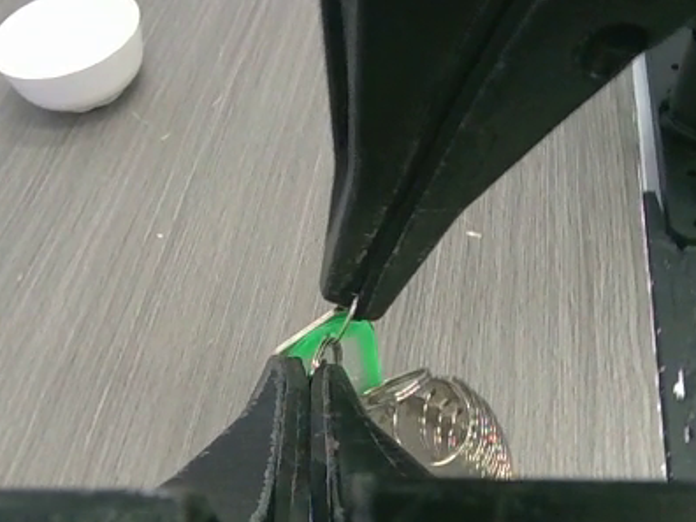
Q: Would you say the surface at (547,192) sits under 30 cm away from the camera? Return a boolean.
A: false
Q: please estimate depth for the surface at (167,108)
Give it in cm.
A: approx. 51 cm
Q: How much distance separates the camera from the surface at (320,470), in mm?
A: approx. 86 mm
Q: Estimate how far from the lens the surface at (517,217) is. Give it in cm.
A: approx. 41 cm
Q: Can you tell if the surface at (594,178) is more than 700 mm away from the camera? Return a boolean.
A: false
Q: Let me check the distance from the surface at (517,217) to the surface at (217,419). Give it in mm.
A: approx. 209 mm
